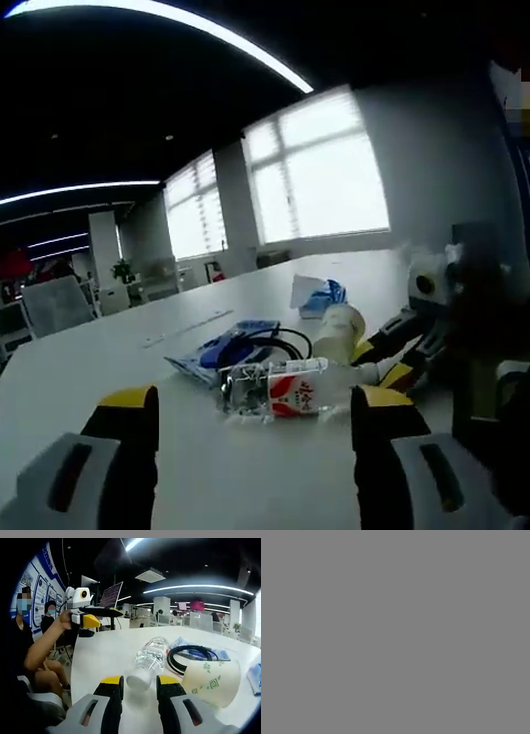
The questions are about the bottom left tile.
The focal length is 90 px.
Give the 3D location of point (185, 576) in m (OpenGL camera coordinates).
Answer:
(1.418, 1.859, -1.879)

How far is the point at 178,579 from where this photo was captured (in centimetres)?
214.7

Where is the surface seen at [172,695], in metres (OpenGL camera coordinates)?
(0.030, -0.053, -0.063)

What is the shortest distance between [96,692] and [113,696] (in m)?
0.017

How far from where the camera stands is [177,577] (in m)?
2.081

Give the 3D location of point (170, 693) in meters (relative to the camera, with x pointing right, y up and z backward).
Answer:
(0.030, -0.053, -0.066)

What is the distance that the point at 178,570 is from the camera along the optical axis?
5.691 feet

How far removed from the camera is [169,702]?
5.3 cm

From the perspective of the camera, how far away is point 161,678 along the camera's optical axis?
0.319 feet

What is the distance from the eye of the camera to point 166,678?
0.311 feet

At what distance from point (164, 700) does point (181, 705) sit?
1.9cm

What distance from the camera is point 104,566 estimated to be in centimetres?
194.3

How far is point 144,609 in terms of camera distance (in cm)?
505.5

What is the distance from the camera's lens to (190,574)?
1689mm
